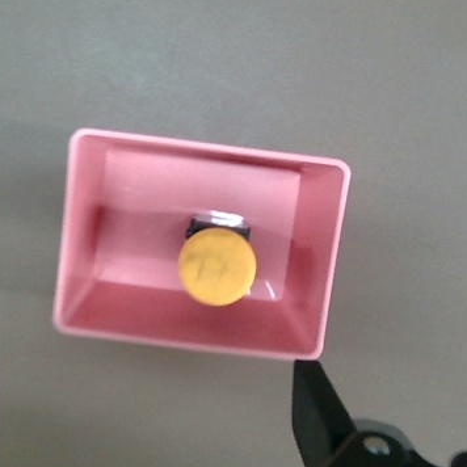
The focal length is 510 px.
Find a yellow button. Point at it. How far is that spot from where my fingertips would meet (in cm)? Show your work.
Where the fingertips would meet: pixel (148, 371), depth ≈ 16.4 cm
Yellow button: pixel (218, 263), depth ≈ 25.1 cm
Ahead = object depth - fingertip depth = 25.1 - 16.4 = 8.7 cm
Right of the fingertips ≈ 2.9 cm
Down from the fingertips ≈ -2.2 cm
Total distance = √(ahead² + right² + down²) = √(8.7² + 2.9² + (-2.2)²) = 9.4 cm
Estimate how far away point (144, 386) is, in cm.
34.5
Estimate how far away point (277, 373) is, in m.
0.344
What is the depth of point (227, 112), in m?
0.324
